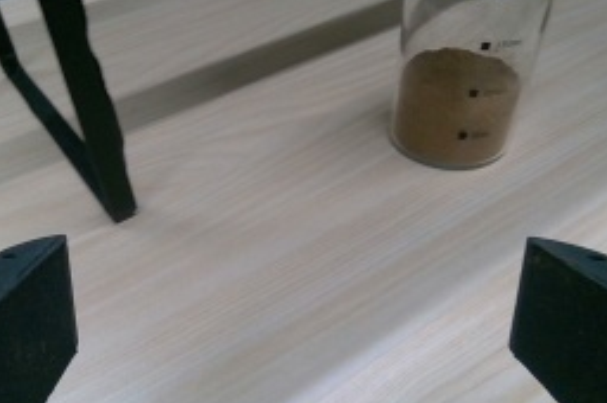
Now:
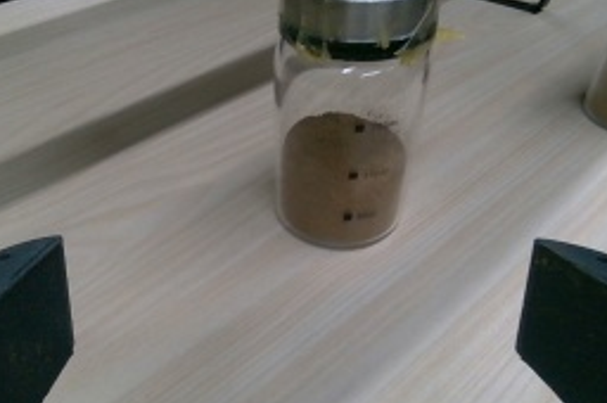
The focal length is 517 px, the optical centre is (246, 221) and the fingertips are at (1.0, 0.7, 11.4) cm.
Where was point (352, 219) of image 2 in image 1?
[466, 138]
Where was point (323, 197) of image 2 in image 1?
[440, 117]
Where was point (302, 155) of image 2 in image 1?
[419, 79]
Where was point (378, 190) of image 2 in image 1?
[493, 112]
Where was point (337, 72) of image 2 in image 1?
out of view
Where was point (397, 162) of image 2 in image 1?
[509, 88]
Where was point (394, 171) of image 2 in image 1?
[511, 94]
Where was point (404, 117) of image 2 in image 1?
[527, 40]
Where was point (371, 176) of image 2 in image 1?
[489, 95]
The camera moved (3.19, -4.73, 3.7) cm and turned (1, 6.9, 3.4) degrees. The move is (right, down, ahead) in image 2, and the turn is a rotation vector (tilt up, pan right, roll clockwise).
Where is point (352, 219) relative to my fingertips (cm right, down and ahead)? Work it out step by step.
In image 1: (466, 138)
Lens distortion: small
Corrected for the turn = (466, 138) rotated by (-1, -6.9, -3.4) degrees = (391, 140)
Shift in y = 140 - 219 = -79 px
Pixels from centre = 140 - 221 = -81 px
Depth = (focal length * move down - pixels from centre * move ahead) / shift = (517 * (-4.73) - (-81) * 3.7) / (-79) = (-2445.41 - (-299.7)) / (-79) = -2145.71 / (-79) = 27.2 cm
Right of the camera = (x - centre x) * depth / focal length = (352 - 246) * 27.2 / 517 = 5.6 cm
Down from the camera = (y - centre y) * depth / focal length = (219 - 221) * 27.2 / 517 = -0.1 cm
From the fingertips = (right, down, depth) - fingertips = (5.6, -0.1, 27.2) - (1.0, 0.7, 11.4) = (4.6, -0.8, 15.8) cm
Would closing now pinch that exact spot? no
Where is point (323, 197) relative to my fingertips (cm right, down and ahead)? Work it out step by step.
In image 1: (440, 117)
Lens distortion: small
Corrected for the turn = (440, 117) rotated by (-1, -6.9, -3.4) degrees = (365, 121)
Shift in y = 121 - 197 = -76 px
Pixels from centre = 121 - 221 = -100 px
Depth = (focal length * move down - pixels from centre * move ahead) / shift = (517 * (-4.73) - (-100) * 3.7) / (-76) = (-2445.41 - (-370)) / (-76) = -2075.41 / (-76) = 27.3 cm
Right of the camera = (x - centre x) * depth / focal length = (323 - 246) * 27.3 / 517 = 4.1 cm
Down from the camera = (y - centre y) * depth / focal length = (197 - 221) * 27.3 / 517 = -1.3 cm
From the fingertips = (right, down, depth) - fingertips = (4.1, -1.3, 27.3) - (1.0, 0.7, 11.4) = (3.1, -2.0, 15.9) cm
Would closing now pinch that exact spot? no
